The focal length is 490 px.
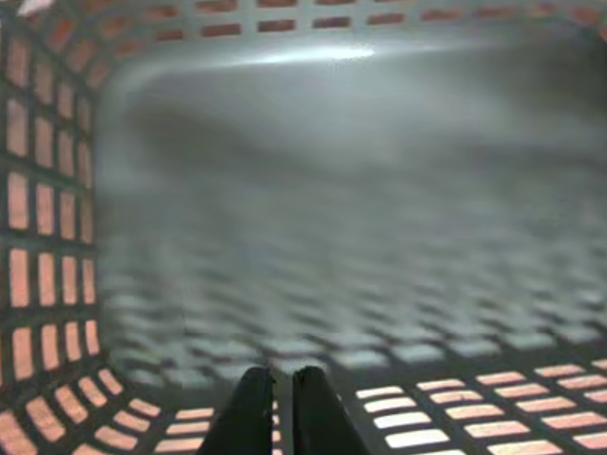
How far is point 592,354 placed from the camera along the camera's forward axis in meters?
0.291

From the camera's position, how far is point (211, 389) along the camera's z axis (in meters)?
0.264

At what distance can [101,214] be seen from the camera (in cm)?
27.0

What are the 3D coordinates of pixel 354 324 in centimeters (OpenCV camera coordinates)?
(2.8, 5.4, 27.5)

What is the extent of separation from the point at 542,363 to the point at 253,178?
0.661 feet

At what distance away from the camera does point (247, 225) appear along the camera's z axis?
277 millimetres

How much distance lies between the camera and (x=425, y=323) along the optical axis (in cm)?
27.7

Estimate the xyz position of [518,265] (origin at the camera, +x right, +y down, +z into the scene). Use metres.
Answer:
(0.123, 0.022, 0.285)

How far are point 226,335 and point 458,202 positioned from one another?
15.2 centimetres

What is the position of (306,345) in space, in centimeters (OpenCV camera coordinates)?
(0.1, 6.5, 27.1)

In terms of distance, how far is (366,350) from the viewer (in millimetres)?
273

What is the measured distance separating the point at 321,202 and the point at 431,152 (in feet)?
0.235

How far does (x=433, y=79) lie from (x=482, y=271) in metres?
0.117

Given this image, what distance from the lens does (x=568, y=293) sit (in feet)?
0.937

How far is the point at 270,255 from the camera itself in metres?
0.276

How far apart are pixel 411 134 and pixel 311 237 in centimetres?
8.5

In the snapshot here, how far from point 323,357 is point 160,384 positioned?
8.9cm

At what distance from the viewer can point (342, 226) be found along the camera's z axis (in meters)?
0.281
